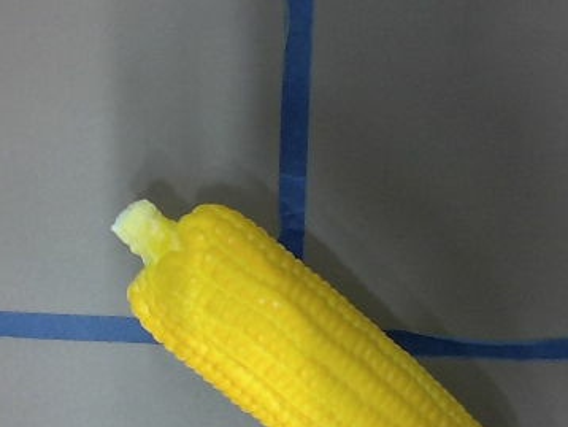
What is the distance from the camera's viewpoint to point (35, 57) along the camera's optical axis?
264 mm

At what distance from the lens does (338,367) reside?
0.229m

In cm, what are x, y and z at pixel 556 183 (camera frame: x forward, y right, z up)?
(26.9, 9.9, 1.1)

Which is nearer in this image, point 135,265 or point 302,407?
point 302,407

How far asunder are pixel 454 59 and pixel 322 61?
0.154 ft

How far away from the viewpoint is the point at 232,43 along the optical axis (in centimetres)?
26.4

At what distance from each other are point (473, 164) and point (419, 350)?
72 millimetres

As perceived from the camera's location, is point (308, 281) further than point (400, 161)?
No

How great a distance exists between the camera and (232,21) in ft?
0.863

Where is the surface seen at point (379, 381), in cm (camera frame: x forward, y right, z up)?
(23.3, 3.0, -5.3)

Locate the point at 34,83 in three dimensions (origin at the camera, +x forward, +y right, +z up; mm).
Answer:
(265, -90, 47)

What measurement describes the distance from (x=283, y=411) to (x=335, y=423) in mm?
17

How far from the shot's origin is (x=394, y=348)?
248 mm

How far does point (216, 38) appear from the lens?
0.865 feet

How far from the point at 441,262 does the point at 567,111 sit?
70 mm

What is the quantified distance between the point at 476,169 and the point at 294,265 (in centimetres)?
8.0

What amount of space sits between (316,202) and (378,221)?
2.4 centimetres

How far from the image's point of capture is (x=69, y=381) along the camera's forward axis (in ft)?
0.915

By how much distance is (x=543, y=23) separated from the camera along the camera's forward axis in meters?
0.263

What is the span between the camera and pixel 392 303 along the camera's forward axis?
0.275 meters
